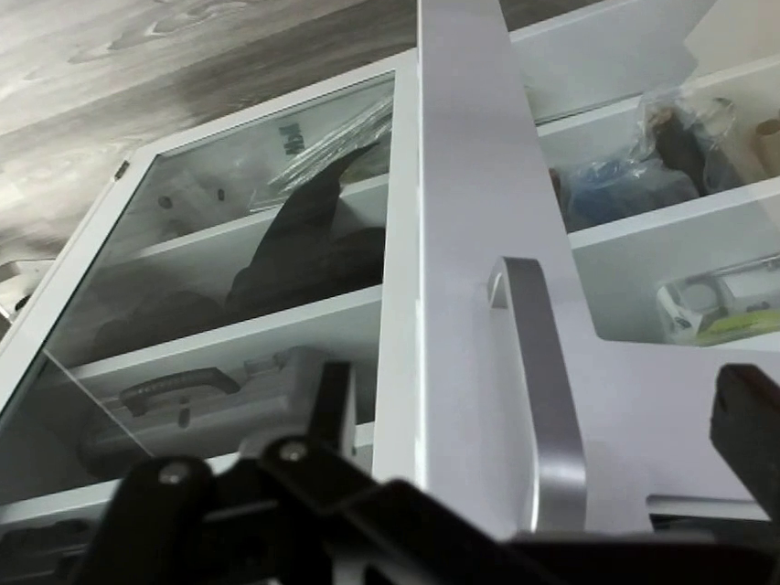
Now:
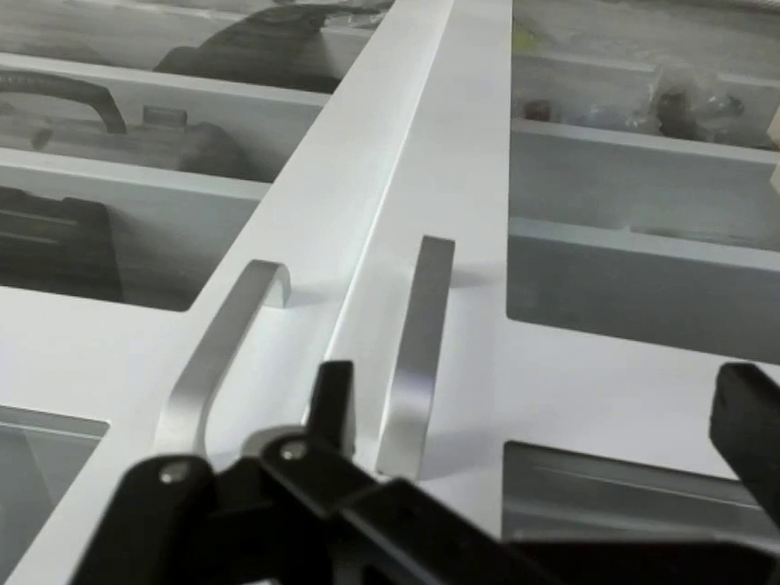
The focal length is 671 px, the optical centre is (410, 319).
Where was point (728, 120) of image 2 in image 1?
[723, 121]
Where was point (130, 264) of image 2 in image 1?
hidden
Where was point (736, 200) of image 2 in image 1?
[750, 235]
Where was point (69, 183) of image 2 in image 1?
hidden
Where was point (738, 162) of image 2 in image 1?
[737, 208]
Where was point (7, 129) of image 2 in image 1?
[159, 419]
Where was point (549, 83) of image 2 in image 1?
[547, 155]
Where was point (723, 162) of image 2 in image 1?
[724, 213]
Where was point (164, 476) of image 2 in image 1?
on the gripper
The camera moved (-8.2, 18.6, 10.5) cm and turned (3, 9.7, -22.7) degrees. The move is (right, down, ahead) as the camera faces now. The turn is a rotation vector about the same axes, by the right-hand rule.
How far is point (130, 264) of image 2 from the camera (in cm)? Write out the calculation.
Match in image 1: hidden, so can't triangulate
Depth ≈ 51.4 cm
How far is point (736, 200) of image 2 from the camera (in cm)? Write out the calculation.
Match in image 1: (750, 235)
Lens distortion: small
Without the rotation = (750, 235) rotated by (-3, -9.7, 22.7) degrees = (619, 381)
Shift in y = 381 − 200 = 181 px
Pixels from centre = 381 − 319 = 62 px
Depth = (focal length × move down − pixels from centre × move ahead) / shift = (671 × 18.6 − 62 × 10.5) / 181 = (12480.6 − 651) / 181 = 11829.6 / 181 = 65.4 cm
